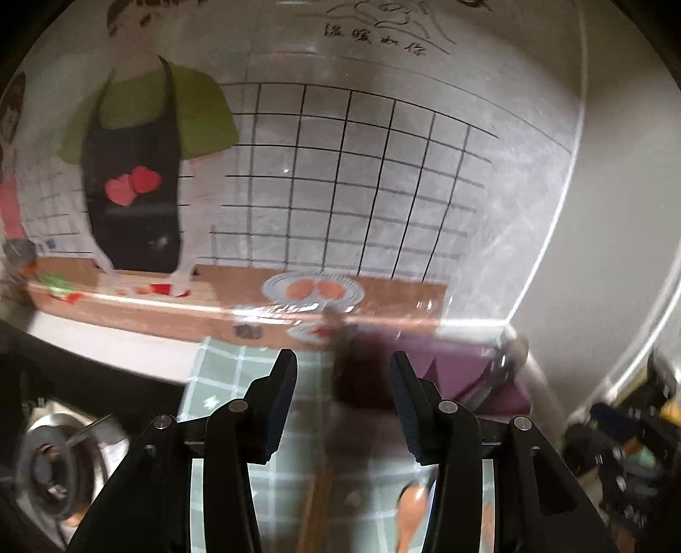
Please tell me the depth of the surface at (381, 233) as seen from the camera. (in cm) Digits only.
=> 27.0
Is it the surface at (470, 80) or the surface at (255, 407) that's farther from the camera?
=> surface at (470, 80)
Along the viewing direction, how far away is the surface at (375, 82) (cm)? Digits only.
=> 18.0
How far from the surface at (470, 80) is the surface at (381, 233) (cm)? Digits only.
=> 19.7
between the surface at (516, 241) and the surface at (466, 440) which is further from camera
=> surface at (516, 241)
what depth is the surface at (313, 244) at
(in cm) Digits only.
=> 27.0
